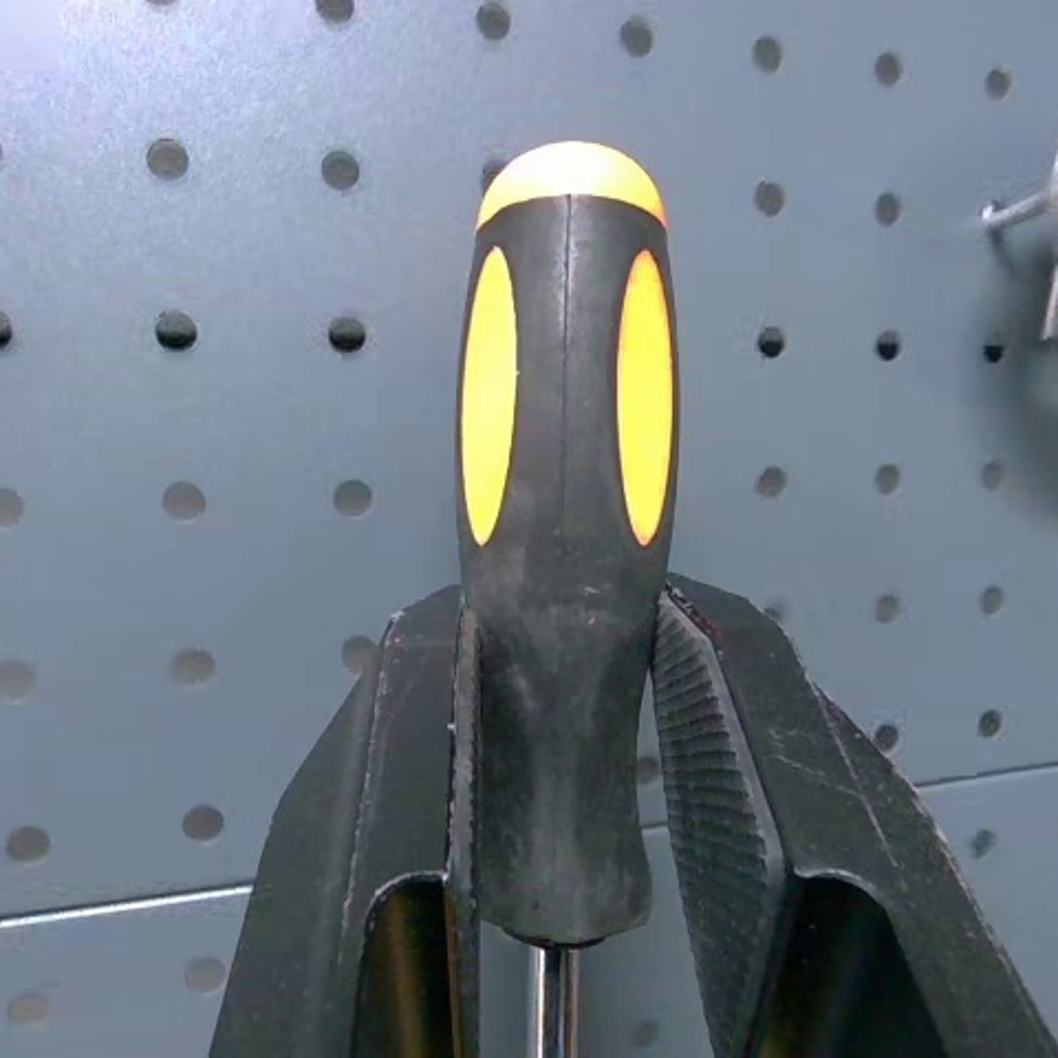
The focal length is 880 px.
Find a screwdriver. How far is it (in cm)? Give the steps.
Pixel: (567, 380)
Edge pixels: (466, 600), (655, 600)
Size in pixels = 655 - 466 = 189 px
True size ≈ 2.0 cm
Depth = focal length · true size / size in pixels = 880 · 2.0 / 189 = 9.3 cm
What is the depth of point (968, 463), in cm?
18.7
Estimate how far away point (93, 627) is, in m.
0.149
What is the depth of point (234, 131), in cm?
14.5
